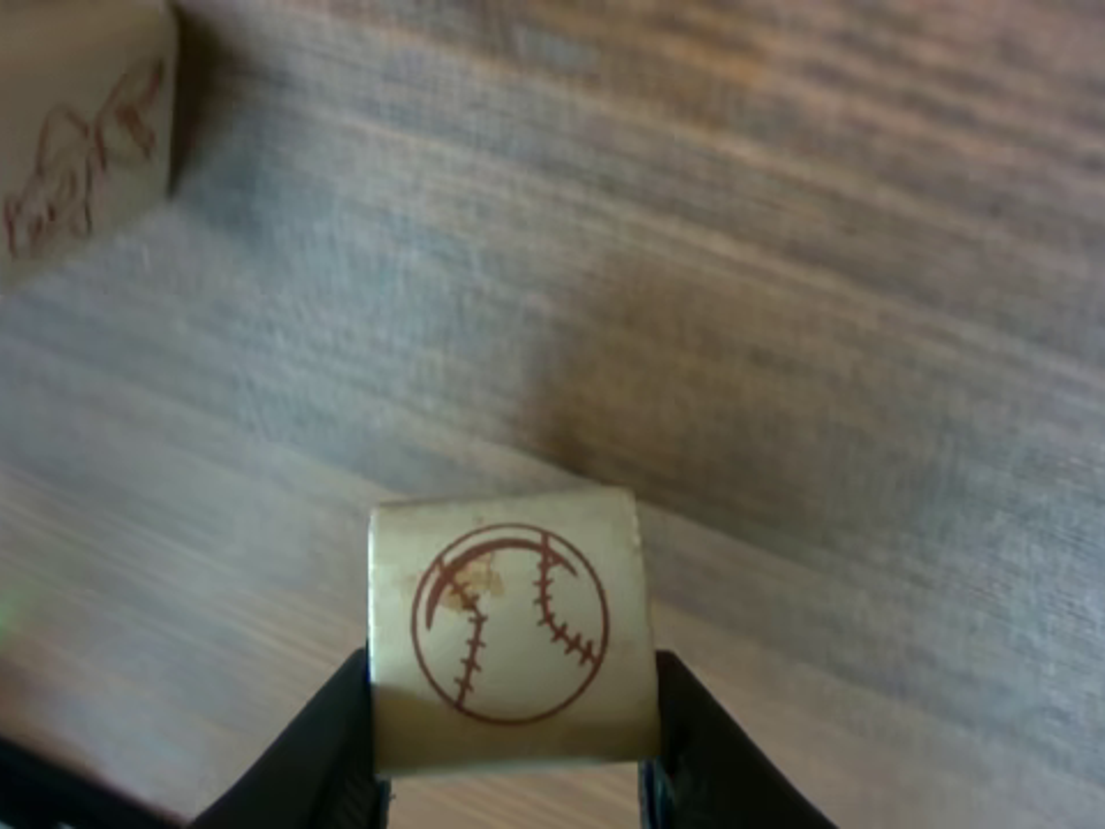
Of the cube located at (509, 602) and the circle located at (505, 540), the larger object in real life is the cube.
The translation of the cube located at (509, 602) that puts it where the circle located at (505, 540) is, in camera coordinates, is 0.1 centimeters to the left, 0.7 centimeters up and 0.2 centimeters forward.
